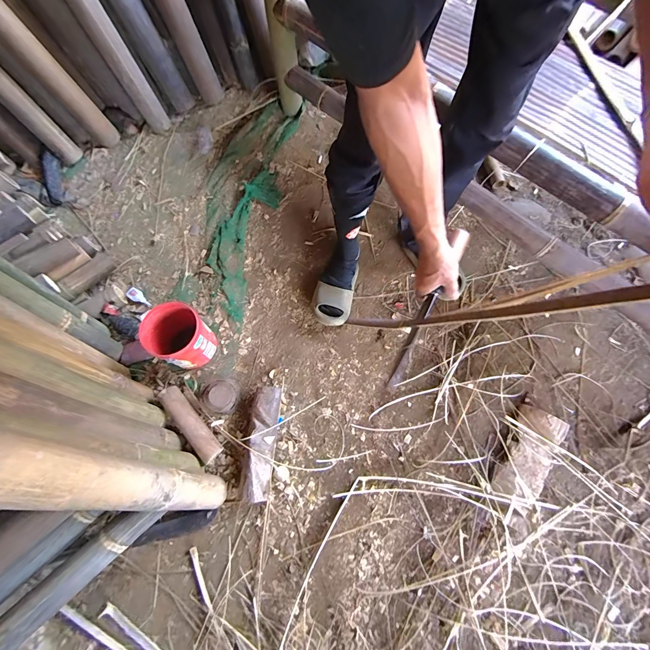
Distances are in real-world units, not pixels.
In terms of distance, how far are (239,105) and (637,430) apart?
161.3 cm

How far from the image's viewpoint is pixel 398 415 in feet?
2.85

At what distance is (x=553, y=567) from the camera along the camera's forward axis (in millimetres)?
769

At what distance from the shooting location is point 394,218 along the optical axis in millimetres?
1042

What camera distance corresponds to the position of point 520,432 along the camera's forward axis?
823 millimetres

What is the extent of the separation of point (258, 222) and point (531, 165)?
29.60 inches

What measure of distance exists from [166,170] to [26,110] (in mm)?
428

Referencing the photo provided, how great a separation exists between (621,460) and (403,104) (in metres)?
1.00

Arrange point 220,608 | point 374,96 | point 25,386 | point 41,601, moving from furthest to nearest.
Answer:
1. point 220,608
2. point 41,601
3. point 25,386
4. point 374,96

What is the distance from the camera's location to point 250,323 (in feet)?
3.12

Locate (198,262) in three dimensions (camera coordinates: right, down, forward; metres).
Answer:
(-0.397, -0.195, 1.009)

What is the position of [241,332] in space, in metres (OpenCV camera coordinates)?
(-0.243, 0.022, 0.935)

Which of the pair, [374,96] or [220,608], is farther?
[220,608]

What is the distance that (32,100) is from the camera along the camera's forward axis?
1.01 m

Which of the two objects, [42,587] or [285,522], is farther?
[285,522]

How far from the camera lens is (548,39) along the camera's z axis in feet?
1.57

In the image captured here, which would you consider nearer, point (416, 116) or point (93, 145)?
point (416, 116)

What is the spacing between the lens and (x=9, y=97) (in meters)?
0.97

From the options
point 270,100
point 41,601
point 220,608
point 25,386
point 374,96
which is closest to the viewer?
point 374,96

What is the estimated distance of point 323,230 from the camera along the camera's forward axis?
3.403 ft

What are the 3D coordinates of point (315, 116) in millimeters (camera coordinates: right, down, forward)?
(-35, -763, 1179)

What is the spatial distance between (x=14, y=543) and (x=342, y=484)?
0.62 m

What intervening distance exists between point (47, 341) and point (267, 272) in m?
0.56
